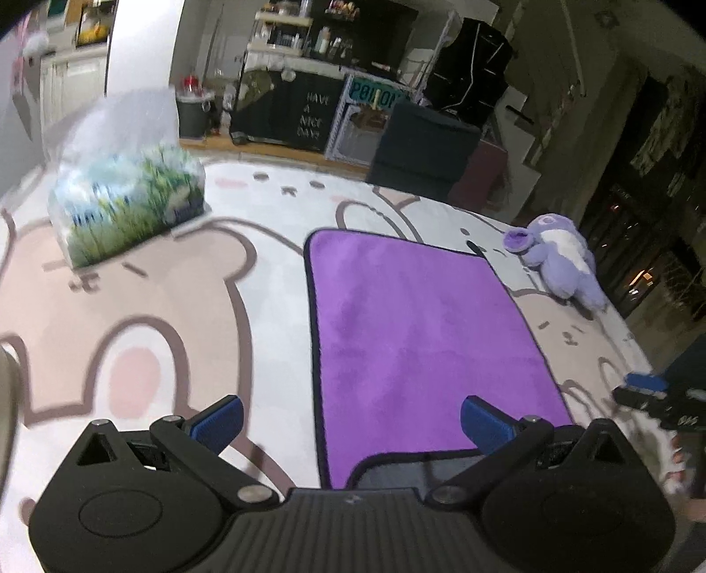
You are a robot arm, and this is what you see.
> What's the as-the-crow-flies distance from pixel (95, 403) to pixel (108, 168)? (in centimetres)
Approximately 21.3 cm
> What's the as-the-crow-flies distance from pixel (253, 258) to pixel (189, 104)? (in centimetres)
Approximately 184.7 cm
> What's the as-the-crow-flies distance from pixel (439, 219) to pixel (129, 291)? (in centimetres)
Approximately 47.0 cm
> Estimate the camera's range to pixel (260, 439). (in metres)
Approximately 0.208 m
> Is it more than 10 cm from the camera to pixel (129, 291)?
Yes
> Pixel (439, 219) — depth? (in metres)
Approximately 0.527 m
